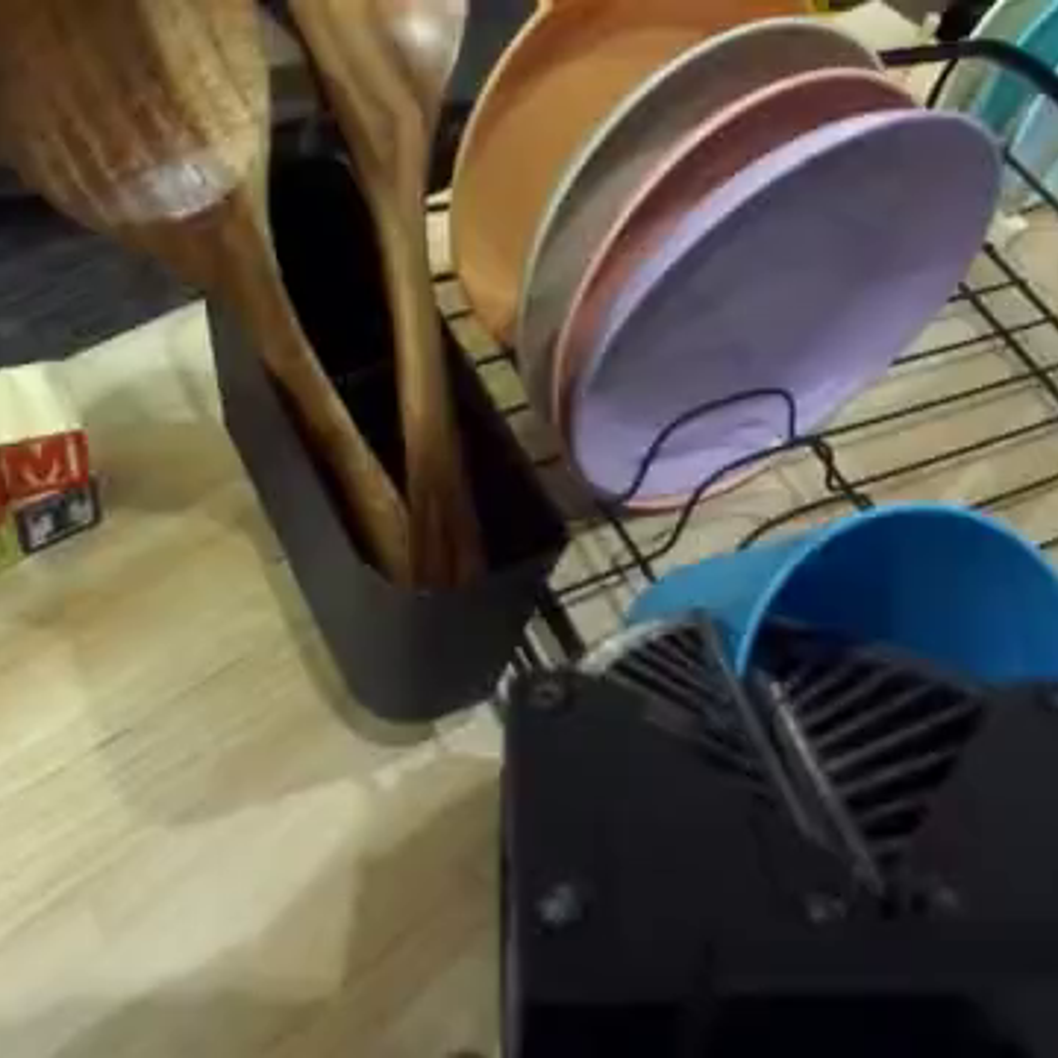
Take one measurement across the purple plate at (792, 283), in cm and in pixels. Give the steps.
Actual size ≈ 16.9 cm
Edges: (573, 459), (986, 133)
Size in pixels = sqrt((986 - 573)^2 + (459 - 133)^2) = 526 px
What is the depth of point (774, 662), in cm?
17.9
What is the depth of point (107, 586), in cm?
37.6
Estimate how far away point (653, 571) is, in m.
0.428
